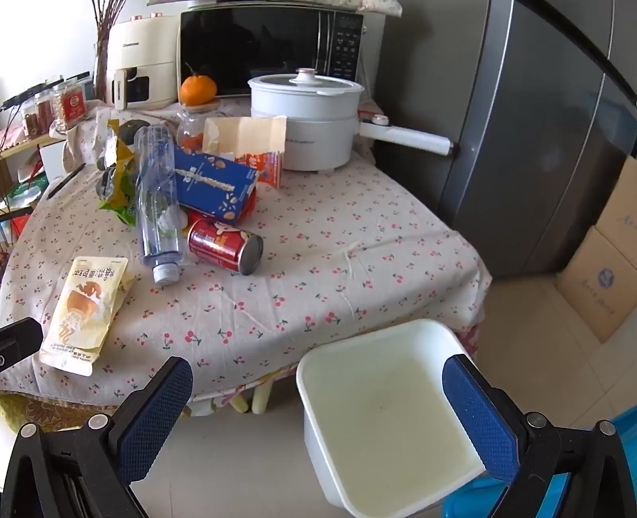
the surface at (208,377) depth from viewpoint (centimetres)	26
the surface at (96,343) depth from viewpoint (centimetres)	23
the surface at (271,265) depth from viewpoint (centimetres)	35
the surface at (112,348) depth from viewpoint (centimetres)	25
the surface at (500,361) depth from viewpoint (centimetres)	58
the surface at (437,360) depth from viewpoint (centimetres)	37
